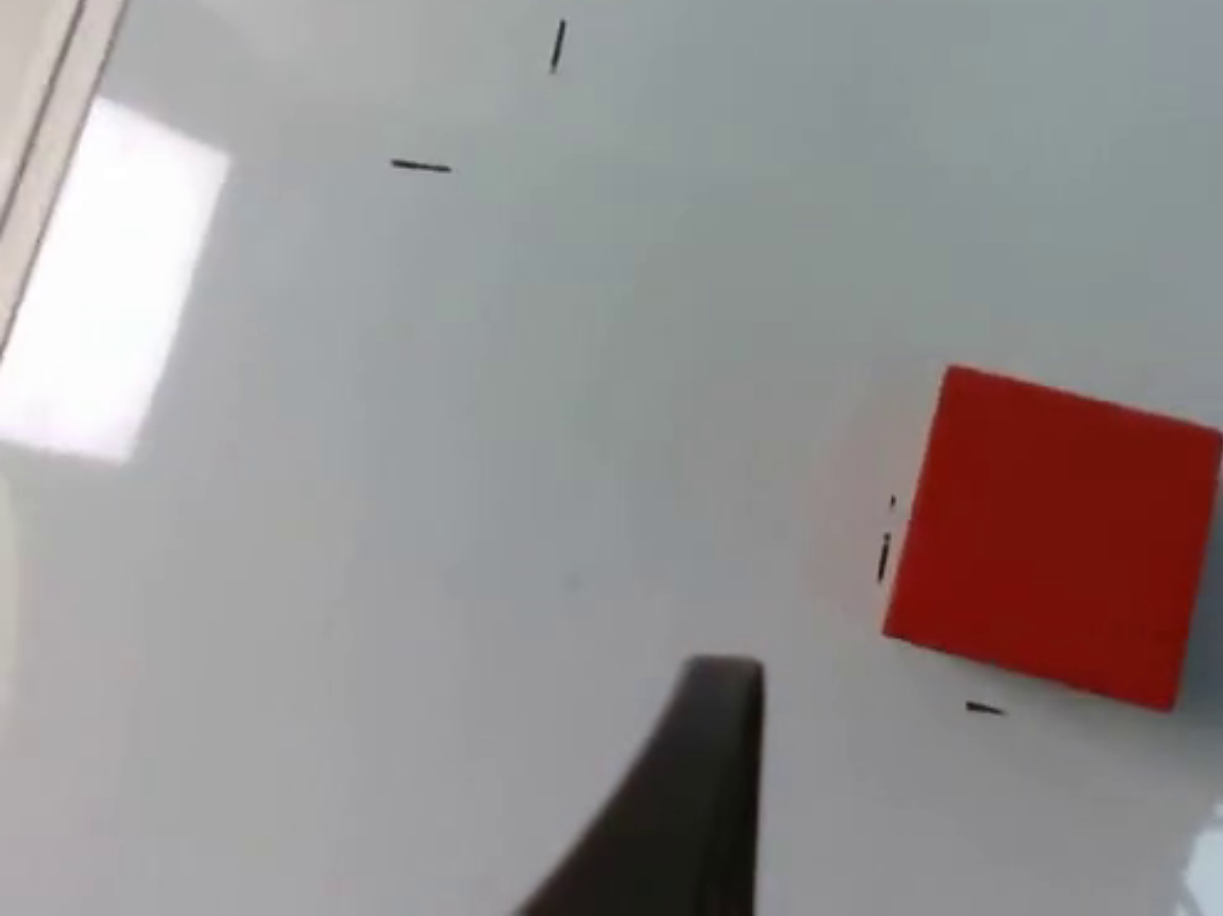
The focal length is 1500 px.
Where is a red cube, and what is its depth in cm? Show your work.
Pixel: (1058, 531)
Edges: (917, 503), (1199, 571)
Span in pixels = √((1199 - 917)² + (571 - 503)²) = 290 px
Real span ≈ 4.8 cm
Depth = focal length × real span / span in pixels = 1500 × 4.8 / 290 = 24.8 cm
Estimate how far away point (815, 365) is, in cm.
32.2
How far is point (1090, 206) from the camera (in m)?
0.324
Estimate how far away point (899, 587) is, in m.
0.260
